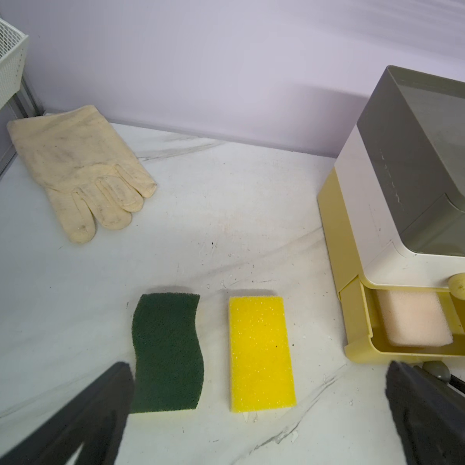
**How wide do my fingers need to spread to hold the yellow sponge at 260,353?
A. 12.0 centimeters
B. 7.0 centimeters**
B

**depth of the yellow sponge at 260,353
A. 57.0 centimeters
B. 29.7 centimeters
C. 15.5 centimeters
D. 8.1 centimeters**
B

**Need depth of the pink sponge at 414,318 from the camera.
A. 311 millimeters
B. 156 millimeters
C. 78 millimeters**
A

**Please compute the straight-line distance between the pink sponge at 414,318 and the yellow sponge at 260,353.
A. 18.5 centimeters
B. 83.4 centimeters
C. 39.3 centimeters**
A

